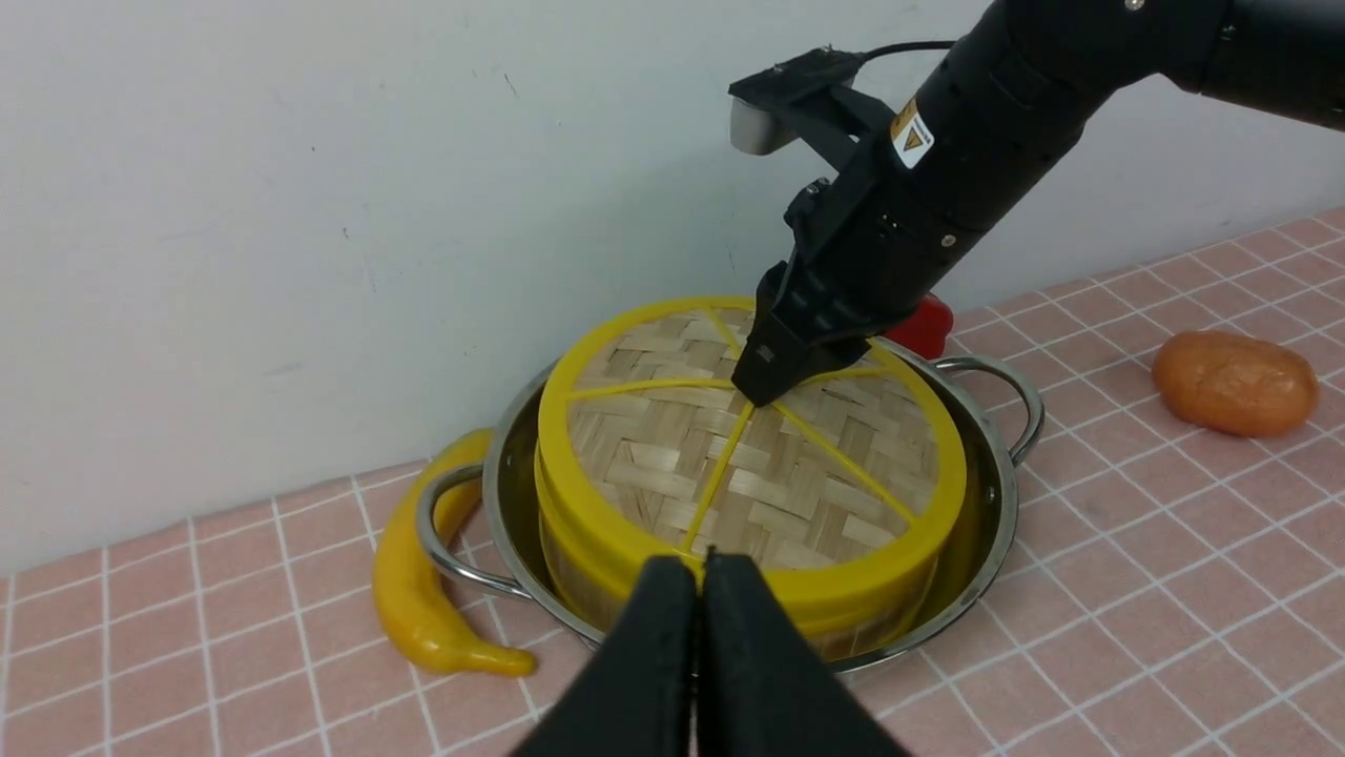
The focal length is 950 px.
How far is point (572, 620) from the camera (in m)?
0.415
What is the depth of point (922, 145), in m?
0.341
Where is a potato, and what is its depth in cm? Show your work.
Pixel: (1236, 380)
Endpoints: (1222, 432), (1248, 336)
Apparent size = sqrt((1248 - 1222)^2 + (432 - 336)^2) = 99 px
True size: about 6.3 cm
Depth = focal length * true size / apparent size = 950 * 6.3 / 99 = 60.5 cm
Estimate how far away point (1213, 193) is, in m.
0.790
